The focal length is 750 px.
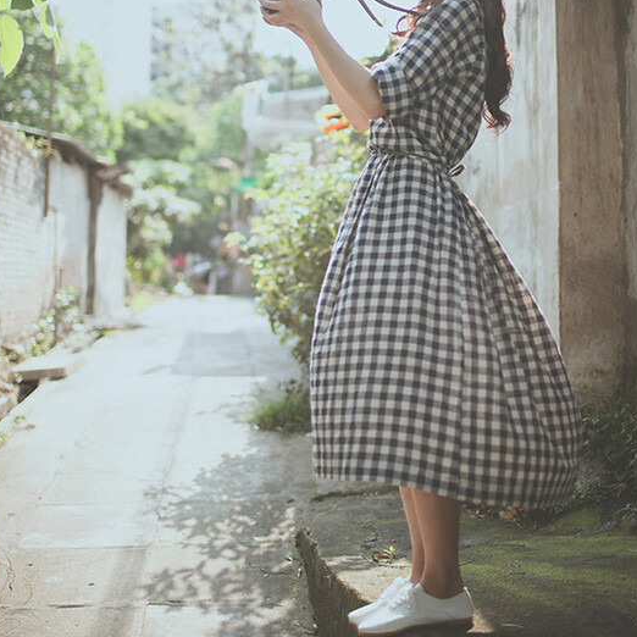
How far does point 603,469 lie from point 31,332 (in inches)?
292

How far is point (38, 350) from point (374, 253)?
756 centimetres

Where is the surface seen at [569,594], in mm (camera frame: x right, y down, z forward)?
(636, 701, 1879)

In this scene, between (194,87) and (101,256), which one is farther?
(194,87)

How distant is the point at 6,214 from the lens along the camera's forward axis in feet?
26.4

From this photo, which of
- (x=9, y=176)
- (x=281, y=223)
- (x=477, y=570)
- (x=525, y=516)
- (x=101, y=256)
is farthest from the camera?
(x=101, y=256)

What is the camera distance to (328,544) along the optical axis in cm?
272

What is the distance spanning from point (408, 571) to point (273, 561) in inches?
39.2

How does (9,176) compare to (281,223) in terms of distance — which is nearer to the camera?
(281,223)

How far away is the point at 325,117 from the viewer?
188 inches

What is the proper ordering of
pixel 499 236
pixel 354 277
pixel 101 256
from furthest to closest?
pixel 101 256 > pixel 499 236 > pixel 354 277

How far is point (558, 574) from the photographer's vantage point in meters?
2.06

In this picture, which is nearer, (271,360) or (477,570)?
(477,570)

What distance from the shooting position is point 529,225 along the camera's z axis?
3618 mm

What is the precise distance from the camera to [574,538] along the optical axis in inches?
101

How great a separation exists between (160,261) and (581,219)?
19818 mm

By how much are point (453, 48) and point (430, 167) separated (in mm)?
269

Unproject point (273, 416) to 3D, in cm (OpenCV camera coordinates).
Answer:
(-31, 69, 528)

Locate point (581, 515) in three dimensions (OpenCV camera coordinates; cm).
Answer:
(101, 75, 283)

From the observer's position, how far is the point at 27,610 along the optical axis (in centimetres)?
256

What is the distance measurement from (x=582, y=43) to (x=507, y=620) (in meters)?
2.52

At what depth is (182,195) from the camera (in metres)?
28.9

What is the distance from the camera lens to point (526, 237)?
366 cm
